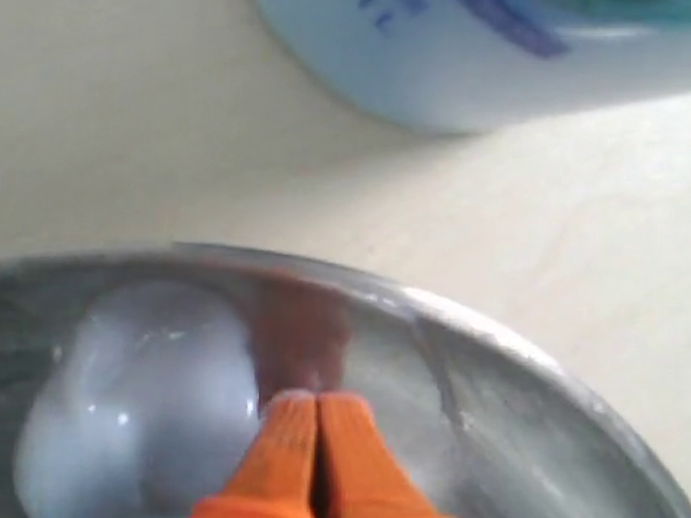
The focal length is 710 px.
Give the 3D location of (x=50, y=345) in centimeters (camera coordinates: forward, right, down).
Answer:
(11.4, -4.7, 1.4)

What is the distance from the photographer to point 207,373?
12.1 centimetres

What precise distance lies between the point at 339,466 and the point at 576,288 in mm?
77

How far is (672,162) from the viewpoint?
0.503 feet

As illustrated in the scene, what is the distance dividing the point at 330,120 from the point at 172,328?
47 mm

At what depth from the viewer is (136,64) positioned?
0.120 m

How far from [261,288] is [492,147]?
5.4 cm

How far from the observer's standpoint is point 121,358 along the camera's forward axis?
0.385 ft

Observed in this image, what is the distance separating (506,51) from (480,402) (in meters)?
0.076

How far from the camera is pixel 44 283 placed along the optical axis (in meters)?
0.110

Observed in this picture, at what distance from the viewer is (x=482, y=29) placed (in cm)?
7.7

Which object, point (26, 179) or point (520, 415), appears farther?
point (520, 415)

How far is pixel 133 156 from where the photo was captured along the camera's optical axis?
12.1 cm

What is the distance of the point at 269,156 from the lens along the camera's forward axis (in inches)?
5.02

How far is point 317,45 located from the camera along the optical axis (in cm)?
11.3

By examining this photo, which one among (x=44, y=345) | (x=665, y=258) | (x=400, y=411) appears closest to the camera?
(x=44, y=345)

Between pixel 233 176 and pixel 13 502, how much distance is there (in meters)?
0.066

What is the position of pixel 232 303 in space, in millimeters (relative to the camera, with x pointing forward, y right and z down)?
(120, -19, 7)

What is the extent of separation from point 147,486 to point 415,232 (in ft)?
0.218

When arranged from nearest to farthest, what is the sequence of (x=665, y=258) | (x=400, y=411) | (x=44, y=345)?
(x=44, y=345), (x=400, y=411), (x=665, y=258)

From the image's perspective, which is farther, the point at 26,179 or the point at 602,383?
the point at 602,383

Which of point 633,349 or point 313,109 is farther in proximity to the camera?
point 633,349

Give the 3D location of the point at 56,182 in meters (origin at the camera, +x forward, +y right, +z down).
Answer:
(0.117, -0.048, -0.013)
